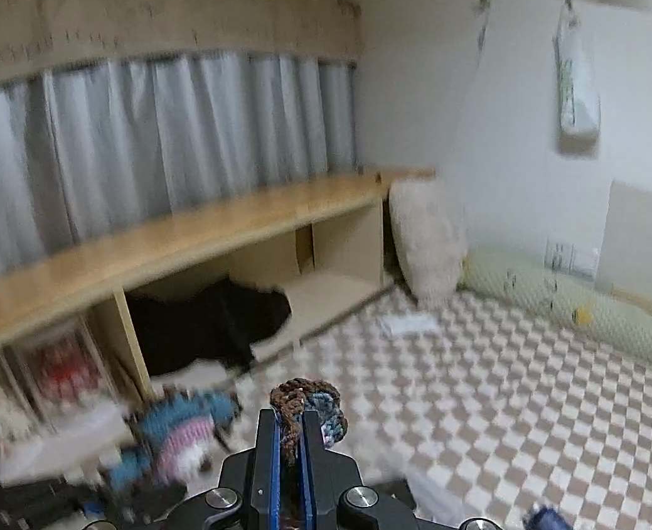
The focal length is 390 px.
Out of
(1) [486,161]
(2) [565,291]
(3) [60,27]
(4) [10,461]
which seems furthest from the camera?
(1) [486,161]

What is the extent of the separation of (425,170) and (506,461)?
3.174 ft

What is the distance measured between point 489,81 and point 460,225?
46.7 centimetres

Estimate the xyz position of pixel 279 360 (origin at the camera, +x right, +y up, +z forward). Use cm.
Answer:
(-9.9, -20.4, 81.3)

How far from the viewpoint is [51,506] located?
14.3cm

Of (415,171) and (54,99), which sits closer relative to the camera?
(54,99)

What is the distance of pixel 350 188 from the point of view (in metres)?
1.00

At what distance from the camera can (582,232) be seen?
96.5 centimetres

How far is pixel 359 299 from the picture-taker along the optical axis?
1042mm

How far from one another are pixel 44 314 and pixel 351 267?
85.1 cm

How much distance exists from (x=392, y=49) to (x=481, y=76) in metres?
0.33

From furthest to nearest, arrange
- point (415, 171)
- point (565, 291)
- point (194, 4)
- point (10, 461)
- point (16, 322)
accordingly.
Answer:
point (415, 171) > point (565, 291) > point (194, 4) > point (10, 461) > point (16, 322)

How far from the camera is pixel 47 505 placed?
14.1 cm

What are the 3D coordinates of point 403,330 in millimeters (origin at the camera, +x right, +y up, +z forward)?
(192, -156, 926)

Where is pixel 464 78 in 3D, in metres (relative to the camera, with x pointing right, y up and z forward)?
(0.441, 0.596, 1.070)

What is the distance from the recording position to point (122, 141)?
75.6 cm

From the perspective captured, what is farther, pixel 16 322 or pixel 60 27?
pixel 60 27

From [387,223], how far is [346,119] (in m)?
0.48

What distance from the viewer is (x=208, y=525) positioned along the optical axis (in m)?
0.06

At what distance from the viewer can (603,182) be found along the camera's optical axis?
88.0 cm

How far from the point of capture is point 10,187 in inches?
23.11

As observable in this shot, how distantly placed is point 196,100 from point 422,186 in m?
0.63

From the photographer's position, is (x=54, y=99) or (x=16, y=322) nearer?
(x=16, y=322)
